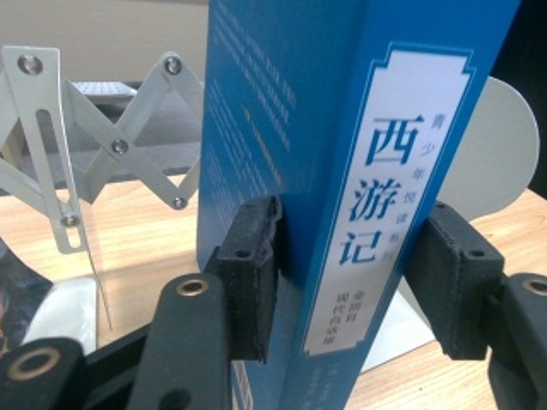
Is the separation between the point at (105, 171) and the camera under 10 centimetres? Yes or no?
No
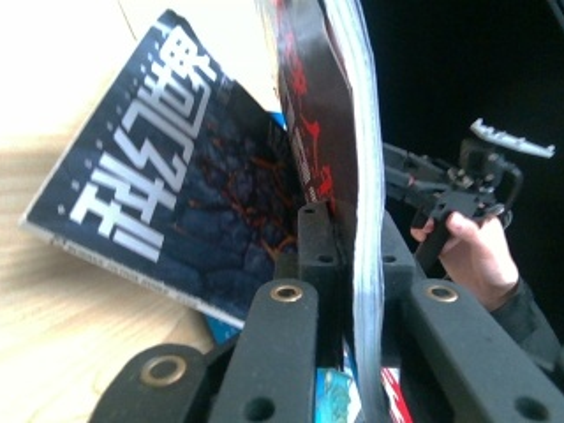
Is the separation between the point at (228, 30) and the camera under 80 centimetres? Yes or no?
Yes
